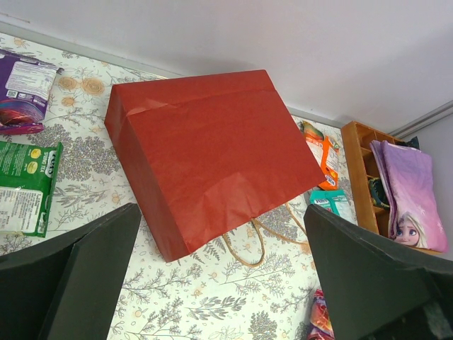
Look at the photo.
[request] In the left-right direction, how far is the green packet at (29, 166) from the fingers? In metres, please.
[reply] left 0.278m
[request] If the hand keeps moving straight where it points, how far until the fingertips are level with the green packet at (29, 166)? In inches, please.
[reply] 6.9in
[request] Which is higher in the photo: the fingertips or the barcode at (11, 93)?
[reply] the barcode at (11, 93)
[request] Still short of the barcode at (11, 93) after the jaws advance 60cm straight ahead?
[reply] no
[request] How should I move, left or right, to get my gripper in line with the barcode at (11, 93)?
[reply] left
